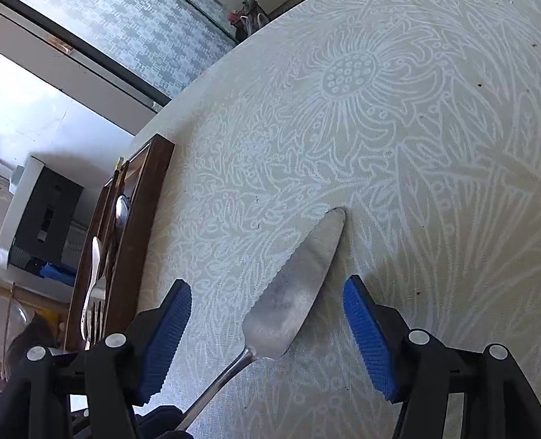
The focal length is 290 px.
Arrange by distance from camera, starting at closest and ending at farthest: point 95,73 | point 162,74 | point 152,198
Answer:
point 152,198, point 95,73, point 162,74

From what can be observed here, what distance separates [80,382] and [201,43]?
158.6cm

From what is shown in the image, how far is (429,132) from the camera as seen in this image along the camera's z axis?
0.13 meters

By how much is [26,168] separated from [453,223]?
1160 millimetres

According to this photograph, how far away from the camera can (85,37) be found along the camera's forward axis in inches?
27.73

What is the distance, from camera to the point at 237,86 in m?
0.29

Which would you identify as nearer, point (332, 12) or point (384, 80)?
point (384, 80)

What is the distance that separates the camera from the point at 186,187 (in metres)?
0.27

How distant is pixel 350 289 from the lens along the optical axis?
0.358ft

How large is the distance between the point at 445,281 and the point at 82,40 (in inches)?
43.88

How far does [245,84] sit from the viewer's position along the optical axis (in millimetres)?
279

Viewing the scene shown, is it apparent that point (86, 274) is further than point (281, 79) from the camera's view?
Yes

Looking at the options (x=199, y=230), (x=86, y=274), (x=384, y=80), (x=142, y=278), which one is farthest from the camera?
(x=86, y=274)

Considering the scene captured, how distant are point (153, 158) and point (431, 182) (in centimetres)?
28.9

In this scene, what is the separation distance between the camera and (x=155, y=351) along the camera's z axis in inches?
3.03

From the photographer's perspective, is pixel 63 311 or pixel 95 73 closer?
pixel 95 73

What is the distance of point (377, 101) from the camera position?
15.6cm

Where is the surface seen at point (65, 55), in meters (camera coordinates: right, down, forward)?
(-0.606, -0.476, 0.594)

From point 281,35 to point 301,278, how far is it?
27.4cm

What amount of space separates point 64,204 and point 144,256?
0.89 m

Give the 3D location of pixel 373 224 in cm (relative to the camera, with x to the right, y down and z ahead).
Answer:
(4.8, 0.3, 13.1)

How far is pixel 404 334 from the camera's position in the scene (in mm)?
79

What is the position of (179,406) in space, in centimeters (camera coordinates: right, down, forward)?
(-6.2, 13.1, 16.4)
